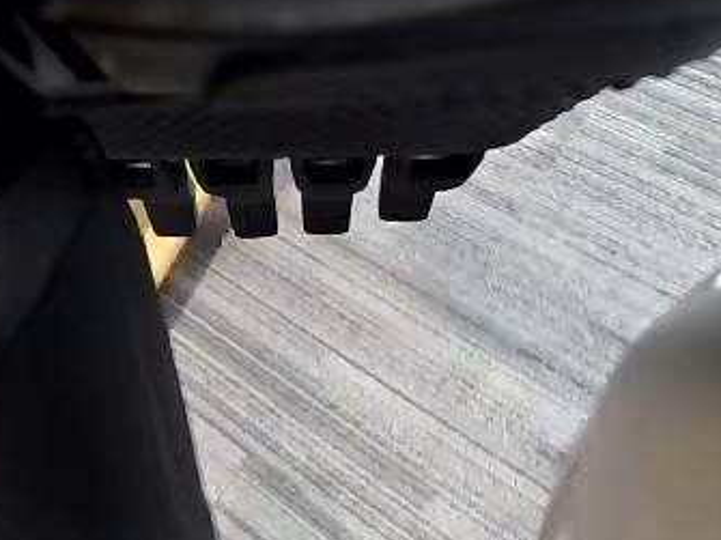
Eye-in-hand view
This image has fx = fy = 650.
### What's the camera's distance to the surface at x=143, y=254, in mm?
64

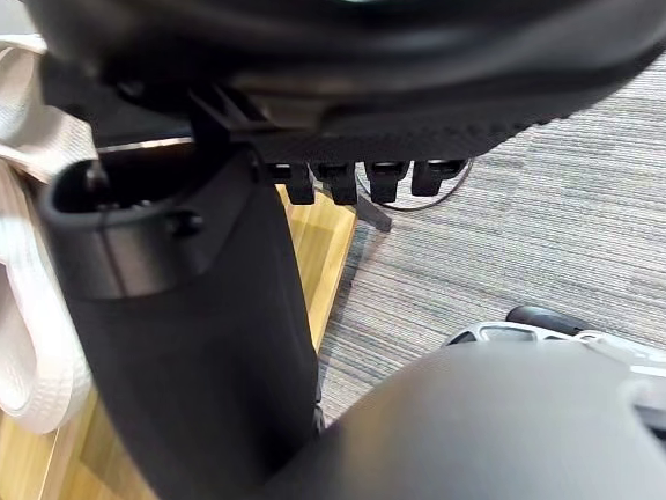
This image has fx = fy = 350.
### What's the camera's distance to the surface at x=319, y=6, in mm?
41

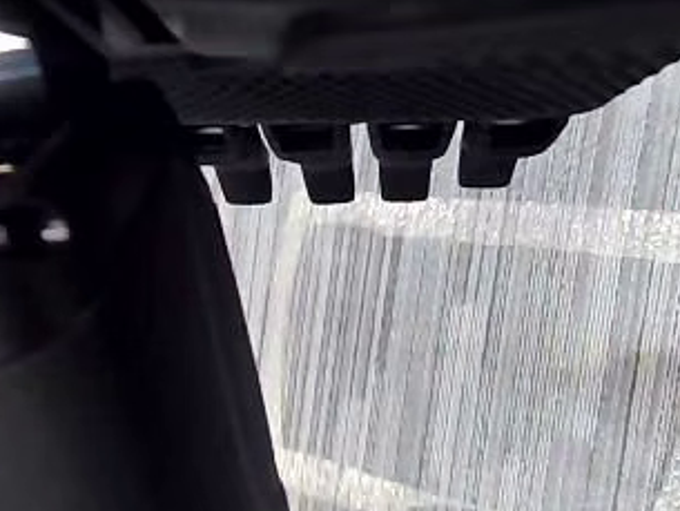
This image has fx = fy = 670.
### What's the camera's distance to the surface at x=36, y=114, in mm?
51

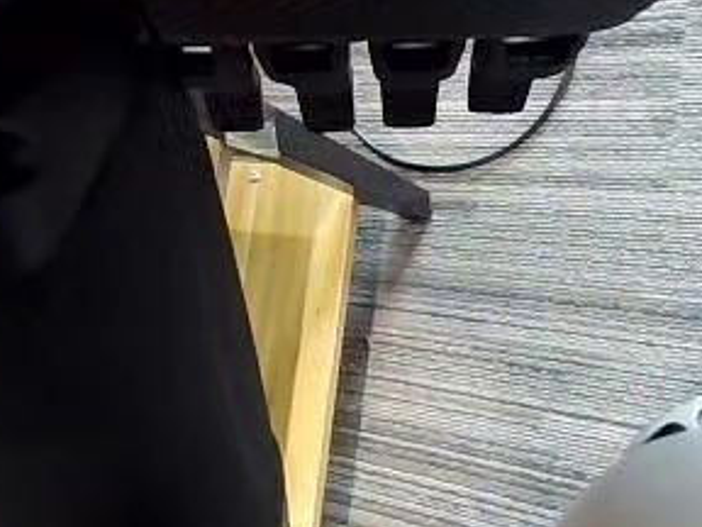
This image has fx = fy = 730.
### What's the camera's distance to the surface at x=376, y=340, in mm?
624

